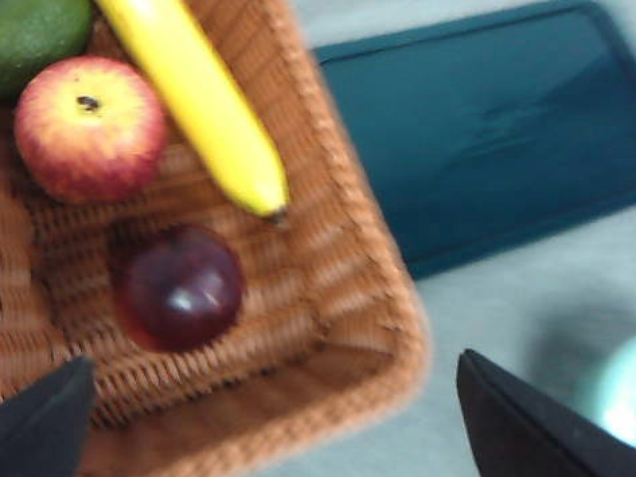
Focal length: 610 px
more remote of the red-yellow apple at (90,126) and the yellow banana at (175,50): yellow banana
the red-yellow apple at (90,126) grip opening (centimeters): 6.8
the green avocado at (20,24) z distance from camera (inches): 11.5
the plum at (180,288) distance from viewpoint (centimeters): 26.1
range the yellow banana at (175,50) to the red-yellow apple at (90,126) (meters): 0.070
